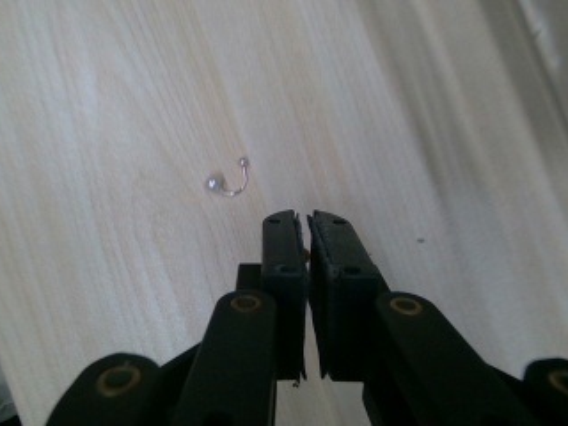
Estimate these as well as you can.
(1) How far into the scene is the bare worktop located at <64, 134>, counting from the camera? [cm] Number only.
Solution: 12.7
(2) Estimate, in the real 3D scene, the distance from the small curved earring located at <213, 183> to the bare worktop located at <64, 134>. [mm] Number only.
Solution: 54
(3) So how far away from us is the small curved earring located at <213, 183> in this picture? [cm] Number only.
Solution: 12.9
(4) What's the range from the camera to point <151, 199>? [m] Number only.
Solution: 0.129
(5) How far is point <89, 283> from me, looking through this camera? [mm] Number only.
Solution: 129
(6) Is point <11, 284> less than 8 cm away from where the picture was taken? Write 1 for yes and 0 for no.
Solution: 0
